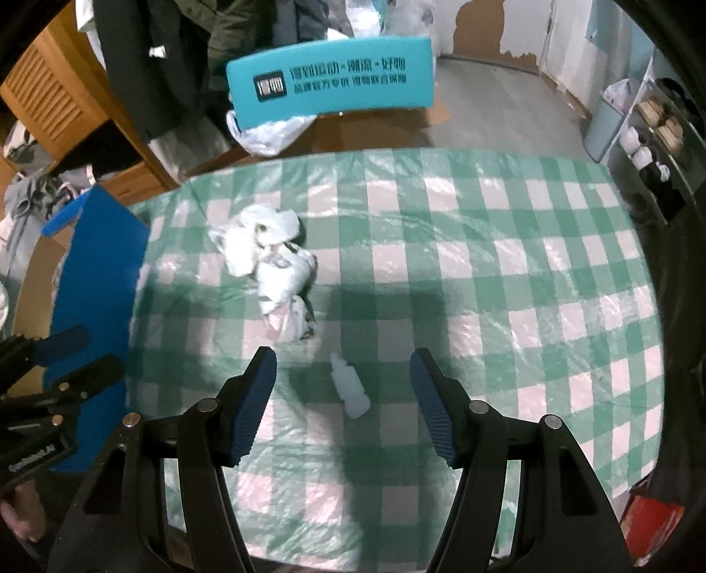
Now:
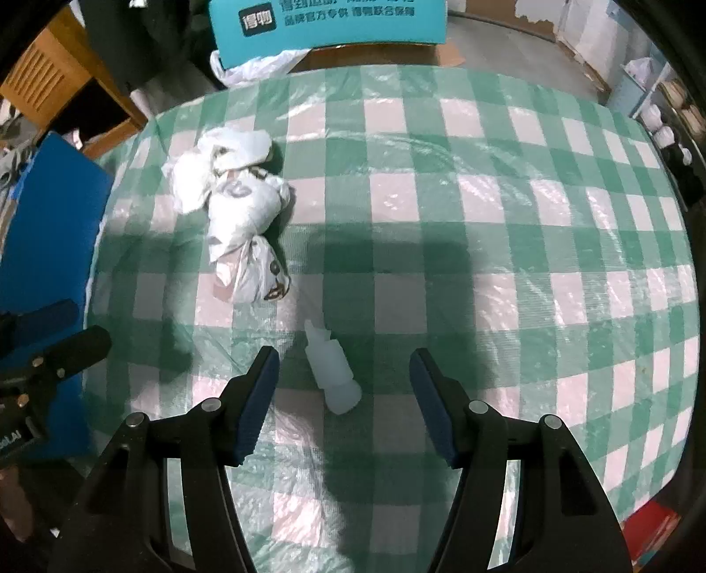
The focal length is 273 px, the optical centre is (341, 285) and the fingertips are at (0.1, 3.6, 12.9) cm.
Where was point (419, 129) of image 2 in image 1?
[408, 207]
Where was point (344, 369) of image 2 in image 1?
[358, 386]
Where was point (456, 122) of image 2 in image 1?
[436, 198]
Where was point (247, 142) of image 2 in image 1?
[281, 222]
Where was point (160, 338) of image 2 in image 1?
[211, 369]
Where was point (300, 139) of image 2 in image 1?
[318, 215]
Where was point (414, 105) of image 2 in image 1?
[405, 185]
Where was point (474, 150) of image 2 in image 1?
[450, 221]
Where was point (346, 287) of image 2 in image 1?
[357, 329]
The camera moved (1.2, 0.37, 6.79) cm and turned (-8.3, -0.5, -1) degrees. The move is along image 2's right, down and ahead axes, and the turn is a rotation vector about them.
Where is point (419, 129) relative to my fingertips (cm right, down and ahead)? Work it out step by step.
Same point in image 1: (408, 207)
Lens distortion: too large to triangulate
Depth by eye ≈ 16.8 cm
Right of the camera ≈ 5.6 cm
Down from the camera ≈ -11.3 cm
From the fingertips = (right, down, depth) - fingertips = (5.6, -11.3, 16.8) - (0.1, 3.6, 12.9) = (5.5, -14.9, 3.9) cm
Would the fingertips close on that exact spot? no
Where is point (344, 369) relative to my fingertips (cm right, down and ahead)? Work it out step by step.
Same point in image 1: (358, 386)
Lens distortion: too large to triangulate
Depth by eye ≈ 13.6 cm
Right of the camera ≈ 0.2 cm
Down from the camera ≈ 4.4 cm
From the fingertips = (right, down, depth) - fingertips = (0.2, 4.4, 13.6) - (0.1, 3.6, 12.9) = (0.1, 0.8, 0.7) cm
Would the fingertips close on that exact spot? yes
